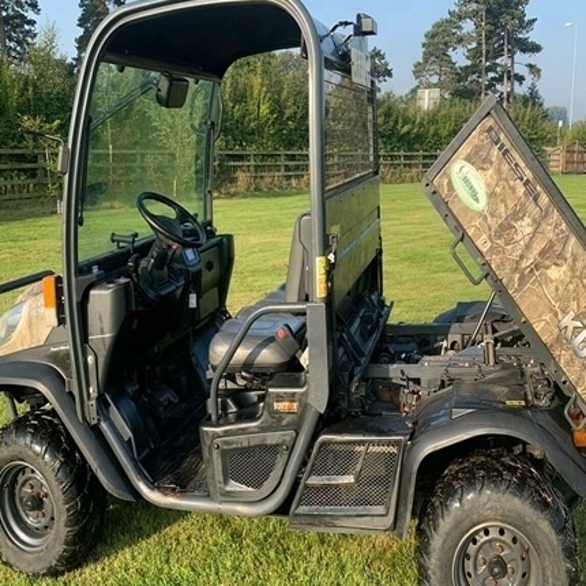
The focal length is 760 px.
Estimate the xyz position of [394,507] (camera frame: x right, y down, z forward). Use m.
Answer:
(0.42, 0.88, 3.07)

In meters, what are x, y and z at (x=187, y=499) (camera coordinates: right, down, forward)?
(-0.47, 0.92, 3.38)

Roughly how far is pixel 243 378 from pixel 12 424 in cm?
113

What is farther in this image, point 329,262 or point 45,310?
point 45,310

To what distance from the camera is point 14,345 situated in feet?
12.4

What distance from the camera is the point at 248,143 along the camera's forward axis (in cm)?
2571

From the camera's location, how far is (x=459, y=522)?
9.82ft

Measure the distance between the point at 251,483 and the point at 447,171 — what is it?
1.58 m

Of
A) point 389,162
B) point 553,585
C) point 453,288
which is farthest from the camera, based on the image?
point 389,162

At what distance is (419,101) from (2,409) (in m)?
35.9

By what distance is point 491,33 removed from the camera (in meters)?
55.0

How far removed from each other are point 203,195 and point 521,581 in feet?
9.68

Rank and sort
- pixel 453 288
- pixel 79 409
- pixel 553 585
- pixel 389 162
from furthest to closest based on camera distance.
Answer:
pixel 389 162
pixel 453 288
pixel 79 409
pixel 553 585

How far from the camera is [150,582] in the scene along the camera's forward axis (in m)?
3.58

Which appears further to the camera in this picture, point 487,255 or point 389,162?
point 389,162

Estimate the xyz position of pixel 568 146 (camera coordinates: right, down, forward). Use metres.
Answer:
(17.21, -9.14, 46.49)

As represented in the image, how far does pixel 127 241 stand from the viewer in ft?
12.9

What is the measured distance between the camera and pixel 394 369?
142 inches

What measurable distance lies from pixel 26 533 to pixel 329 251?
2094 mm

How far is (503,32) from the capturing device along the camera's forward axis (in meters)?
55.2

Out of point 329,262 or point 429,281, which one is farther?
point 429,281

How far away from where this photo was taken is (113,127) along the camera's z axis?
3724 mm

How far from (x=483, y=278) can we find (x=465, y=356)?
0.60 m
